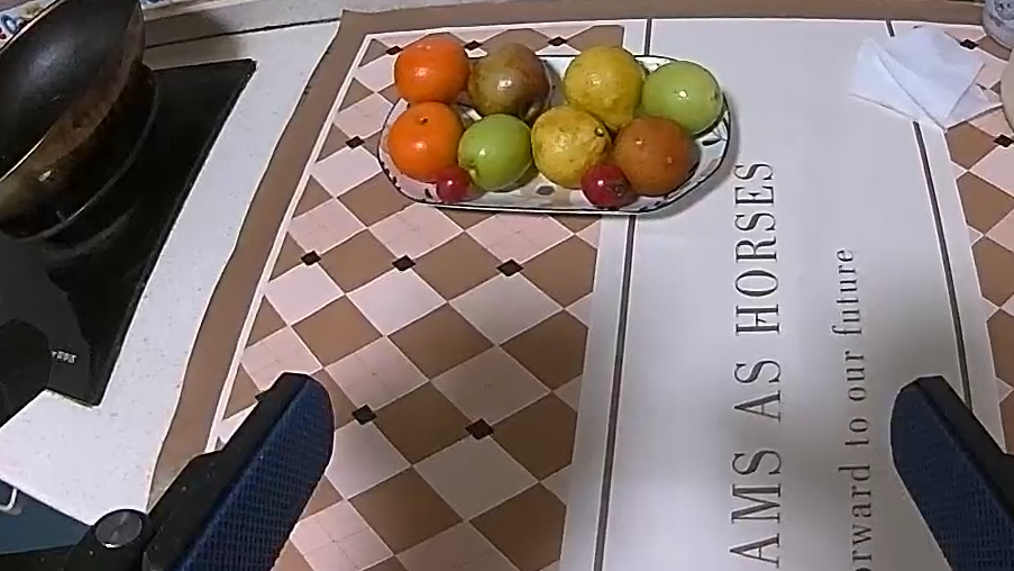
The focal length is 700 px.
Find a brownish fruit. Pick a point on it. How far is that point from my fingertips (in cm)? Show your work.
Where the fingertips would meet: pixel (615, 374), depth ≈ 12.9 cm
Brownish fruit: pixel (509, 81), depth ≈ 52.5 cm
Forward = object depth - fingertip depth = 52.5 - 12.9 = 39.6 cm
Right of the fingertips ≈ -7.8 cm
Down from the fingertips ≈ -11.4 cm
Distance = √(forward² + right² + down²) = √(39.6² + (-7.8)² + (-11.4)²) = 41.9 cm
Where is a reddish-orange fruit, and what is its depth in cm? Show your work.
Position in the image: (651, 154)
Edge pixels: (632, 121), (678, 186)
Span in pixels = √((678 - 632)² + (186 - 121)²) = 80 px
Real span ≈ 5.5 cm
Depth = focal length · real span / span in pixels = 700 · 5.5 / 80 = 48.1 cm
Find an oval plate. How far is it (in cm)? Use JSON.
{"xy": [705, 177], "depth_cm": 48.7}
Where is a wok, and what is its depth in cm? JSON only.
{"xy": [43, 96], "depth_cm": 59.7}
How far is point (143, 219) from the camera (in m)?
0.56
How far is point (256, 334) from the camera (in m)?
0.48
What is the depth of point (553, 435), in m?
0.41
